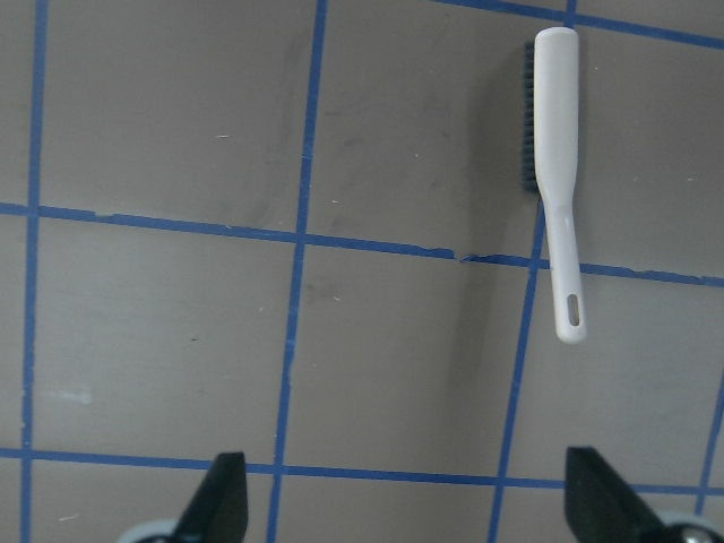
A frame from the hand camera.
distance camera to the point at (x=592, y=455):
138 millimetres
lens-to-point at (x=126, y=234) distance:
492 millimetres
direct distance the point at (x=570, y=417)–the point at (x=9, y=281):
577 millimetres
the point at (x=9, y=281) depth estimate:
488 millimetres
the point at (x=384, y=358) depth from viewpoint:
534 millimetres
